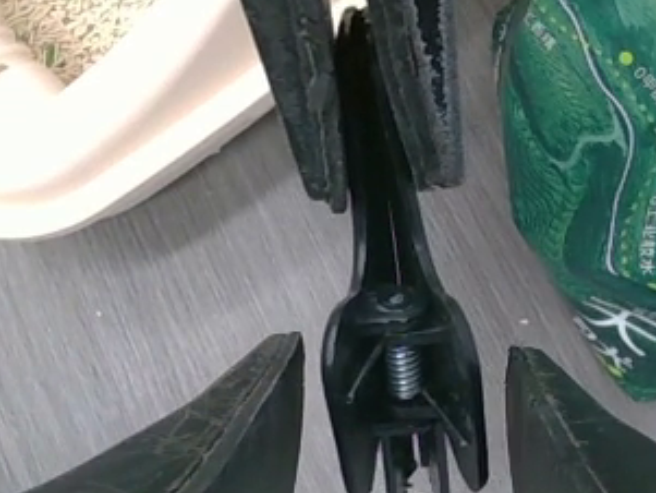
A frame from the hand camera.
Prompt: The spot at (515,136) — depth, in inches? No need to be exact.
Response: 13 inches

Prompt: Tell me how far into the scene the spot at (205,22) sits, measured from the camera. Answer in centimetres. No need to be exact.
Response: 32 centimetres

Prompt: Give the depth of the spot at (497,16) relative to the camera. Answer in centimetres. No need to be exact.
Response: 42 centimetres

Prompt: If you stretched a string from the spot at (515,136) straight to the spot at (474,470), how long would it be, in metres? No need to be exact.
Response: 0.22 metres

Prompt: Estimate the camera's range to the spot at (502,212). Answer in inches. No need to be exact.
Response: 16 inches

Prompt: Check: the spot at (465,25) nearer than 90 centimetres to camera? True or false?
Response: True

